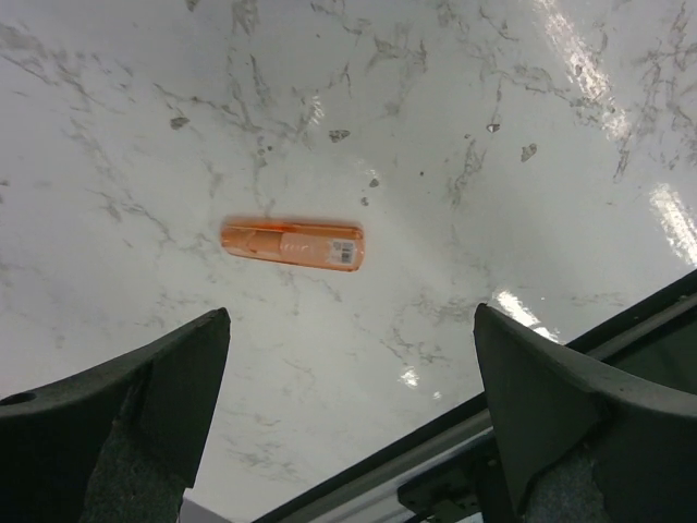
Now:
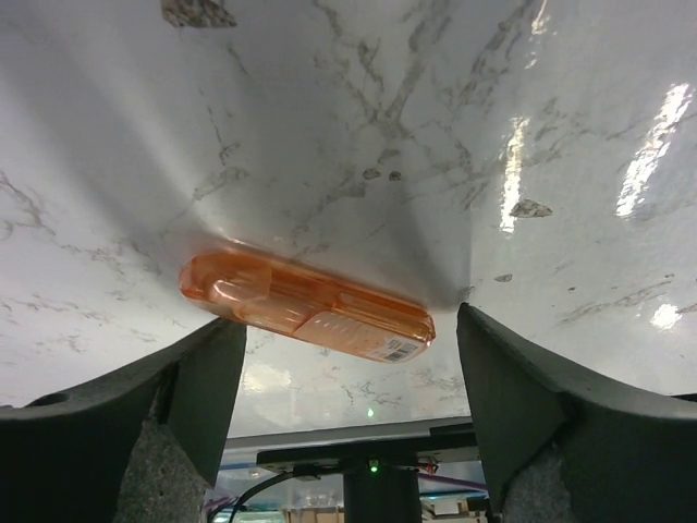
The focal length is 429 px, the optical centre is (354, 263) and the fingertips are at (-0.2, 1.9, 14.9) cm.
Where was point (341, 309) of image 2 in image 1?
[295, 230]
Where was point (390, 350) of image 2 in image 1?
[338, 251]
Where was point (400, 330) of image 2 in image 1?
[336, 235]
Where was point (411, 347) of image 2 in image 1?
[348, 244]
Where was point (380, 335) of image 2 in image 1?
[323, 240]
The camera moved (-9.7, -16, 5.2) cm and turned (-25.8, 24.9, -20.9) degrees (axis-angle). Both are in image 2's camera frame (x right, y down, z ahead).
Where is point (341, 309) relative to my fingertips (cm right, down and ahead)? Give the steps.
In image 1: (295, 230)
Lens distortion: small
Without the rotation = (295, 230) rotated by (25.8, -24.9, 20.9) degrees = (115, -85)
Shift in y = -85 - 309 = -394 px
Pixels from centre = -85 - 263 = -348 px
Depth = (focal length * move down - pixels from centre * move ahead) / shift = (429 * (-16) - (-348) * 5.2) / (-394) = (-6864 - (-1809.6)) / (-394) = -5054.4 / (-394) = 12.8 cm
Right of the camera = (x - centre x) * depth / focal length = (341 - 354) * 12.8 / 429 = -0.4 cm
Down from the camera = (y - centre y) * depth / focal length = (309 - 263) * 12.8 / 429 = 1.4 cm
Offset = (right, down, depth) - fingertips = (-0.4, 1.4, 12.8) - (-0.2, 1.9, 14.9) = (-0.2, -0.5, -2.1) cm
Would closing now pinch that exact spot? no
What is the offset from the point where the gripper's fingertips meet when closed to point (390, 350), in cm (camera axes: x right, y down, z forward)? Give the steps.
In image 1: (338, 251)
Lens distortion: small
Without the rotation = (338, 251) rotated by (25.8, -24.9, 20.9) degrees = (169, -21)
Shift in y = -21 - 350 = -371 px
Pixels from centre = -21 - 263 = -284 px
Depth = (focal length * move down - pixels from centre * move ahead) / shift = (429 * (-16) - (-284) * 5.2) / (-371) = (-6864 - (-1476.8)) / (-371) = -5387.2 / (-371) = 14.5 cm
Right of the camera = (x - centre x) * depth / focal length = (390 - 354) * 14.5 / 429 = 1.2 cm
Down from the camera = (y - centre y) * depth / focal length = (350 - 263) * 14.5 / 429 = 2.9 cm
Offset = (right, down, depth) - fingertips = (1.2, 2.9, 14.5) - (-0.2, 1.9, 14.9) = (1.4, 1.0, -0.4) cm
Would closing now pinch that exact spot? yes
